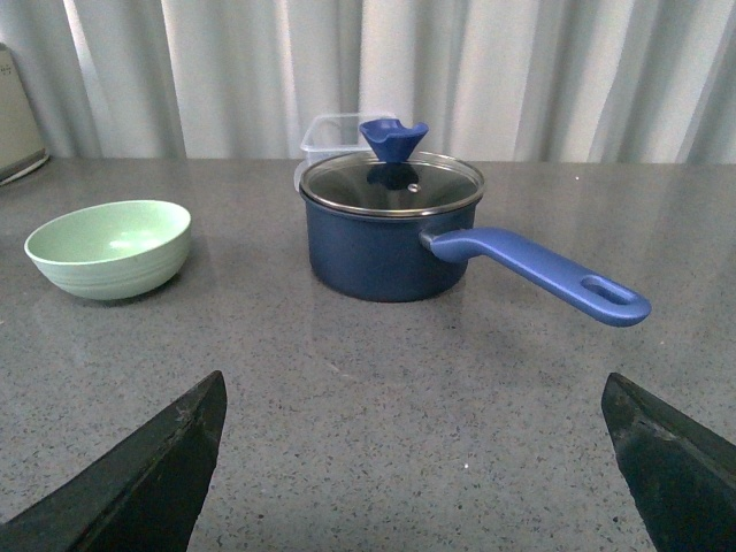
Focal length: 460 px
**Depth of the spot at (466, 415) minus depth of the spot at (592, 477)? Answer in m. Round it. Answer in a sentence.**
Taking the spot at (592, 477) as the reference, the spot at (466, 415) is farther away by 0.04 metres.

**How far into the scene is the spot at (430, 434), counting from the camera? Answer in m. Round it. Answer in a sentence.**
Measured from the camera, the spot at (430, 434) is 0.28 metres away.

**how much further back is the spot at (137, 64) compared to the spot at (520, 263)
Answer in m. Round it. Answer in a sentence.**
The camera's distance to the spot at (137, 64) is greater than its distance to the spot at (520, 263) by 0.46 metres.

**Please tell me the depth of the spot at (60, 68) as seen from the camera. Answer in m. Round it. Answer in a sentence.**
Along the camera's viewing axis, the spot at (60, 68) is 0.75 metres out.

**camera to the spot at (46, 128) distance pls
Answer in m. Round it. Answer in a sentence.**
Relative to the camera, the spot at (46, 128) sits at a depth of 0.79 metres.

